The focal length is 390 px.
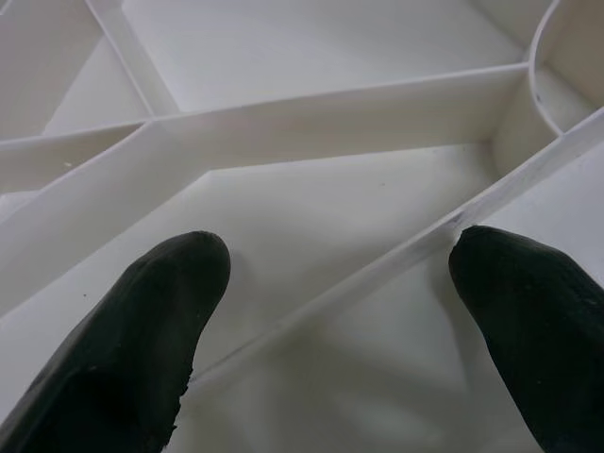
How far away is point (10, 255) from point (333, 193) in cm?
10.0

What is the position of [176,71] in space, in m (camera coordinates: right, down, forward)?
(-0.051, -0.060, 0.149)

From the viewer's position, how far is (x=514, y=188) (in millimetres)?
100

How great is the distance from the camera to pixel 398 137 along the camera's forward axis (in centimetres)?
11.3

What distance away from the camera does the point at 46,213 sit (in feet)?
0.362

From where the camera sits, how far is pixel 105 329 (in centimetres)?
5.9

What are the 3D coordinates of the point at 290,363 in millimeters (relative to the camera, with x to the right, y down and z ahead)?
(-4, 37, 101)

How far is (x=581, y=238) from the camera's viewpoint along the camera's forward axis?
0.100 m

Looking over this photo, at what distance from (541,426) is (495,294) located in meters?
0.025

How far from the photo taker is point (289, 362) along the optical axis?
101 mm

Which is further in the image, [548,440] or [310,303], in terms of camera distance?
[310,303]

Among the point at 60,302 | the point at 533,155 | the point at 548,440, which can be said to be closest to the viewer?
the point at 548,440

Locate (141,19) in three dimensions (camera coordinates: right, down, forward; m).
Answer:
(-0.069, -0.086, 0.159)

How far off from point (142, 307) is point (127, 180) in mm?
63

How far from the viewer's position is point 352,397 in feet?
0.317

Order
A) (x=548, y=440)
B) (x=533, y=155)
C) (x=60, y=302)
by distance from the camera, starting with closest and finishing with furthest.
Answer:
(x=548, y=440) → (x=533, y=155) → (x=60, y=302)

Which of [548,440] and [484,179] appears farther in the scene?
[484,179]

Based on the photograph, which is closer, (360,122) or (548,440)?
(548,440)

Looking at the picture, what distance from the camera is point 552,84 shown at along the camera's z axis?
0.114 m

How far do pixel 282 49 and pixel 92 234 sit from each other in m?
0.093

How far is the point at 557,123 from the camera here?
110mm

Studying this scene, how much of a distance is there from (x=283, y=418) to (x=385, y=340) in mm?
33

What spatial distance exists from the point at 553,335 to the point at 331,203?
0.224 ft
